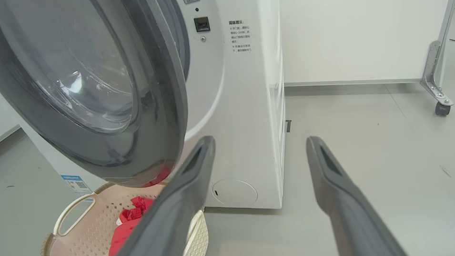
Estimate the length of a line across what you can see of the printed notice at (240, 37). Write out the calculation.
Actual size ~ 4.3 cm
Opposite edges: (238, 20), (242, 52)
Size in pixels = sqrt((242 - 238)**2 + (52 - 20)**2) = 32 px
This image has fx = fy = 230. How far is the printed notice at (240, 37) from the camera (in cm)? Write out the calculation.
Distance from the camera = focal length * actual size / size in pixels = 230 * 4.3 / 32 = 30.9 cm
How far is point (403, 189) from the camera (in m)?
0.584
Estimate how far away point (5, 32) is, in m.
0.391
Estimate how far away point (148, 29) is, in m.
0.211
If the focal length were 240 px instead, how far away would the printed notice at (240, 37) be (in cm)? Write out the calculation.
Distance from the camera = focal length * actual size / size in pixels = 240 * 4.3 / 32 = 32.2 cm
